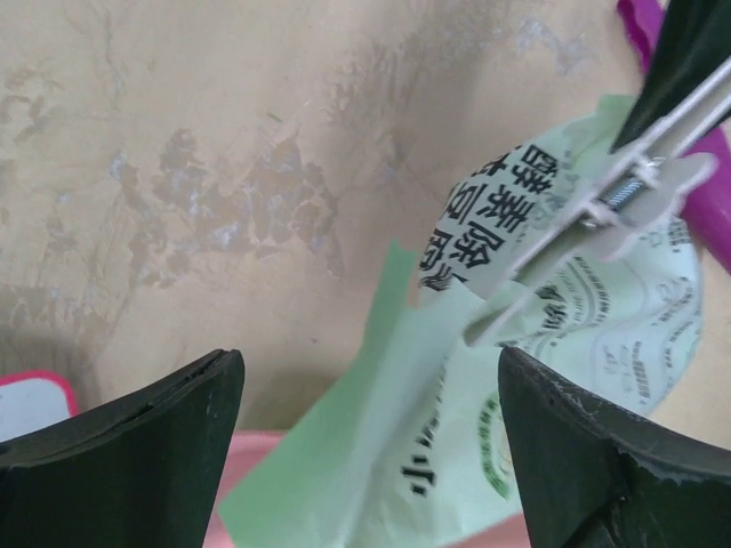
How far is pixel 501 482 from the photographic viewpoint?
191 millimetres

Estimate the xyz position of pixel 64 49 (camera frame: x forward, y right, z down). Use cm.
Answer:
(39.8, -23.6, -17.6)

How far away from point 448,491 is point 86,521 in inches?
5.35

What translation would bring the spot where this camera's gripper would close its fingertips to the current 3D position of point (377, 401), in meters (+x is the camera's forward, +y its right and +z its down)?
(0.031, 0.003, 0.020)

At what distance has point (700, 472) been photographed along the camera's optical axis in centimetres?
5.9

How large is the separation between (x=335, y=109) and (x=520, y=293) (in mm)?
265

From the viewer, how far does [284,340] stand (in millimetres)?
390

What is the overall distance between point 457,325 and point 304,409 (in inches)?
9.67

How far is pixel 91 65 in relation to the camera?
0.397 m

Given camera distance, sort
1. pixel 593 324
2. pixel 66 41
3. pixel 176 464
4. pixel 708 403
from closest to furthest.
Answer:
1. pixel 176 464
2. pixel 593 324
3. pixel 708 403
4. pixel 66 41

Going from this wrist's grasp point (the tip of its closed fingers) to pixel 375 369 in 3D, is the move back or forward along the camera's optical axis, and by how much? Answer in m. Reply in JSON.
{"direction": "forward", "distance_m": 0.033}

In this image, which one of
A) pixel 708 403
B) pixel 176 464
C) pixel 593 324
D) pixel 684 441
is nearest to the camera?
pixel 684 441

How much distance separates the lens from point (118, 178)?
39.7 cm

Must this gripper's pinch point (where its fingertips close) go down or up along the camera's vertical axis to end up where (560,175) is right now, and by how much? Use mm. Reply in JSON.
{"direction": "up", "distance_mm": 74}

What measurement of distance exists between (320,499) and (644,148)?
17.1cm

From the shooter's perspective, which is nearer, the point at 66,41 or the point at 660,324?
the point at 660,324

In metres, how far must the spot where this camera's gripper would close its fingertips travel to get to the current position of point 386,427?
0.045

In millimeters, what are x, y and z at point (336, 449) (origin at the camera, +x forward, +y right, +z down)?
(185, -11, 66)

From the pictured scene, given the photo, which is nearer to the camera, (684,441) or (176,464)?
(684,441)

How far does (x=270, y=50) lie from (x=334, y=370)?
0.839 ft

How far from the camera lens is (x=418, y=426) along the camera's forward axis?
0.181 m

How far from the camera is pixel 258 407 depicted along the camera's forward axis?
0.392 meters

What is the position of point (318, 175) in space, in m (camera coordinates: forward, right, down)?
(0.388, -0.037, -0.077)

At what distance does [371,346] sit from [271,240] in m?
0.224

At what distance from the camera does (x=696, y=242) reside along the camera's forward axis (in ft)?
1.201

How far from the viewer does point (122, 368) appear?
0.398 m

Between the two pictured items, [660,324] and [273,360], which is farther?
[273,360]
